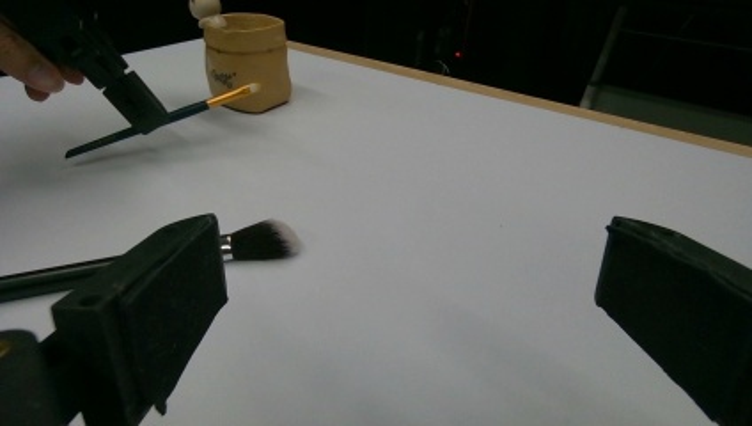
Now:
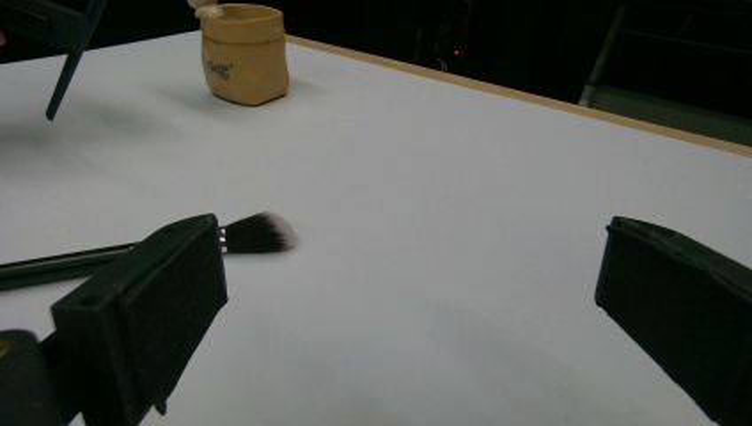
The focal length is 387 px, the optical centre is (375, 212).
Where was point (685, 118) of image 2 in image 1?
[688, 116]
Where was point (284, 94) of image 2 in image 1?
[287, 101]
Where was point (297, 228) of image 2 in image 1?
[301, 235]
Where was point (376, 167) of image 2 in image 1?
[378, 173]
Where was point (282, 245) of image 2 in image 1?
[287, 252]
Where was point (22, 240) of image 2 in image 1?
[34, 249]
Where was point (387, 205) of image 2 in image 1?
[389, 210]
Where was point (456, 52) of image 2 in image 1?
[457, 54]
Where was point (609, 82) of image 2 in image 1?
[611, 82]
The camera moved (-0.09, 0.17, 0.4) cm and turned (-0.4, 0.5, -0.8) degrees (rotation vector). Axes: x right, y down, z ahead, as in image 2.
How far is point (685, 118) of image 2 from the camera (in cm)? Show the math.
Match in image 1: (688, 116)
Lens distortion: small
Corrected for the turn = (688, 116) rotated by (0.4, -0.5, 0.8) degrees = (684, 118)
Shift in x = 684 - 685 = -1 px, too small to triangulate
Depth by eye ≈ 134.0 cm
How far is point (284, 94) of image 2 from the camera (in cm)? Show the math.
Match in image 1: (287, 101)
Lens distortion: small
Corrected for the turn = (287, 101) rotated by (0.4, -0.5, 0.8) degrees = (285, 97)
Shift in y = 97 - 94 = 3 px, too small to triangulate
Depth by eye ≈ 39.7 cm
